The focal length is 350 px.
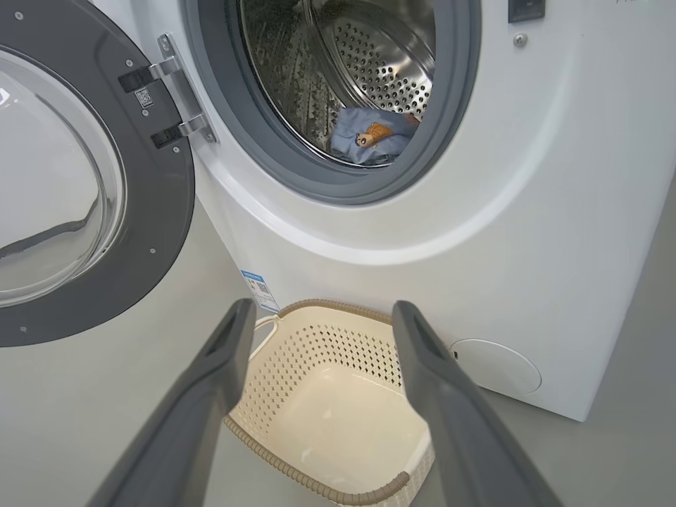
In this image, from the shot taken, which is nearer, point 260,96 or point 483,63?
point 483,63

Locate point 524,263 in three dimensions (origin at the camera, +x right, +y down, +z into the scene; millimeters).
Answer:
(163, 9, 311)

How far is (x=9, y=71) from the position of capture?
12.03 inches

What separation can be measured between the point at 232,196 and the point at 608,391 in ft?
1.827

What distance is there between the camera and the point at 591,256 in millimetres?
275

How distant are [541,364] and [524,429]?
109 mm

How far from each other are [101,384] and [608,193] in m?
0.856

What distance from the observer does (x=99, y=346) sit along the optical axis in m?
0.768

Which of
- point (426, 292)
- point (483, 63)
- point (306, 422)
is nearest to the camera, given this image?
point (483, 63)

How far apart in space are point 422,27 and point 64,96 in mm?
518

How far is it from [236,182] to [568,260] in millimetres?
411

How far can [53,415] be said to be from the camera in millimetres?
626

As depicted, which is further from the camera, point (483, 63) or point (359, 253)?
point (359, 253)

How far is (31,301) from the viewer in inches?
15.73

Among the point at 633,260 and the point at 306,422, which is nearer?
the point at 633,260

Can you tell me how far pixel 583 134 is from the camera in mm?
227

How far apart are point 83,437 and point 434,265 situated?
668 millimetres

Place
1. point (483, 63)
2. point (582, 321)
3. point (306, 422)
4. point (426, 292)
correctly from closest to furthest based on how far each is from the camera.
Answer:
1. point (483, 63)
2. point (582, 321)
3. point (426, 292)
4. point (306, 422)

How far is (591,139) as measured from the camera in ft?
0.744

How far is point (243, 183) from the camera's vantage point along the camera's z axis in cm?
49.2

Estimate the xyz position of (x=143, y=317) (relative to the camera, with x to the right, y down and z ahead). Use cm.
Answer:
(-48.3, 16.1, 81.6)

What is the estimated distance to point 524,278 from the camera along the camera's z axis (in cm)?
32.0

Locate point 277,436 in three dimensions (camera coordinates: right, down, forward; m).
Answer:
(-0.089, 0.271, 0.499)
